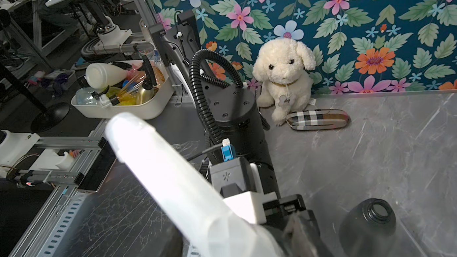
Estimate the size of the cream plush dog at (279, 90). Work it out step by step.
Physical size ≈ 22.8 cm
Edges: (274, 123), (289, 38)
Apparent size = √((289 − 274)² + (123 − 38)²) = 86 px
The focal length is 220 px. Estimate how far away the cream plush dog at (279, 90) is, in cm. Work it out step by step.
Depth = focal length × physical size ÷ apparent size = 220 × 22.8 ÷ 86 = 58.3 cm
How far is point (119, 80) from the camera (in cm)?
84.2
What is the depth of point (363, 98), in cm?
66.0
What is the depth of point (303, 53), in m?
0.559
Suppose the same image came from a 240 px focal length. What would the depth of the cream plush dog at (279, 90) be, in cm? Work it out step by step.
Depth = focal length × physical size ÷ apparent size = 240 × 22.8 ÷ 86 = 63.6 cm
